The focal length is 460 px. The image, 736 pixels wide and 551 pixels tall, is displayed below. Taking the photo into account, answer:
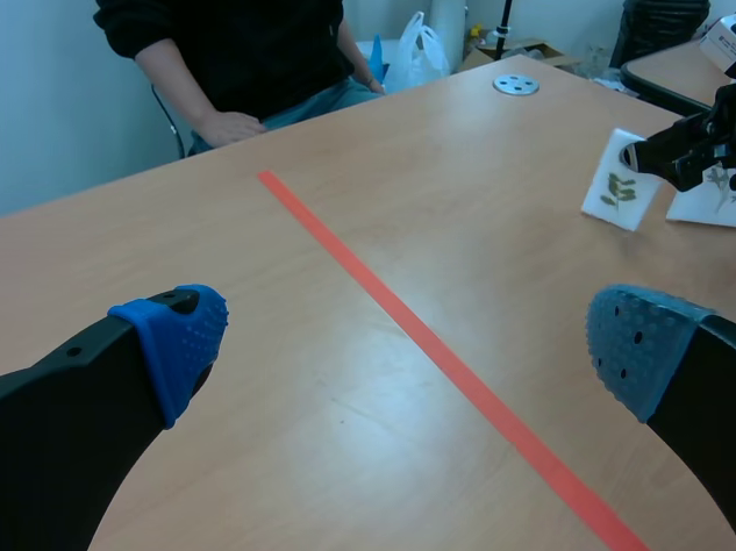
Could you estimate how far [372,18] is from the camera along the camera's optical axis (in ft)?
9.096

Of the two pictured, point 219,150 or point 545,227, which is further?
point 219,150

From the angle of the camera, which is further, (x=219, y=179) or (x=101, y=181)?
(x=101, y=181)

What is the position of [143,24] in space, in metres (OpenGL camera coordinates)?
(-0.390, 0.436, -0.797)

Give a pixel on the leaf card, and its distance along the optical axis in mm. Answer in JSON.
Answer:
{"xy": [616, 181], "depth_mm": 482}

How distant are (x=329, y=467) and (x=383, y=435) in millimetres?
46

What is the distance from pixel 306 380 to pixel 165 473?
12.1 centimetres

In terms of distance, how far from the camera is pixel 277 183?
0.587m

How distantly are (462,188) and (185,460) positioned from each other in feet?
1.387

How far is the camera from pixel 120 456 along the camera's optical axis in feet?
0.257

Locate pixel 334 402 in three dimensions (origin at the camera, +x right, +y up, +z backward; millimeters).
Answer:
(-27, -101, -361)

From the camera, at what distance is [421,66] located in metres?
2.186

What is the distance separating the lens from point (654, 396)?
9.2 cm

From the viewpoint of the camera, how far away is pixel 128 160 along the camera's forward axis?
41.87 inches

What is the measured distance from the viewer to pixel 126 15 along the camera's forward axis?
2.567 feet

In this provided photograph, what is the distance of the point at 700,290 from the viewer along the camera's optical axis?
43.6 cm

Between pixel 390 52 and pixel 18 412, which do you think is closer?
pixel 18 412

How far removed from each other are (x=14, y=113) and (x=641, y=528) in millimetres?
1120
